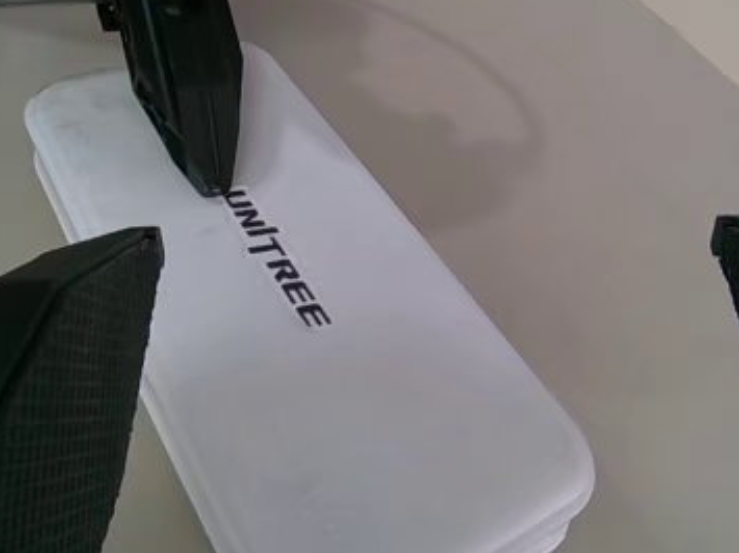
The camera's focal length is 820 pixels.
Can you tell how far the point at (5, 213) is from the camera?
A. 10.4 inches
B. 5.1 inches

A

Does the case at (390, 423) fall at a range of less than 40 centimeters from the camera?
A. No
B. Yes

B

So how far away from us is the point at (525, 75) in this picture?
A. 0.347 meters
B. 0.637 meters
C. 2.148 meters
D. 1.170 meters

A

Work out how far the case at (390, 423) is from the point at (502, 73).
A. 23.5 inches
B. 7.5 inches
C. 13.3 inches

B

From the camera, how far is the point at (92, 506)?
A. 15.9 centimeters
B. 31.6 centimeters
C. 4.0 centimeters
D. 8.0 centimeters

D

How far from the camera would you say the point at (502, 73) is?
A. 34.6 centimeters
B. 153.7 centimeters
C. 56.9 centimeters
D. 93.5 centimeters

A

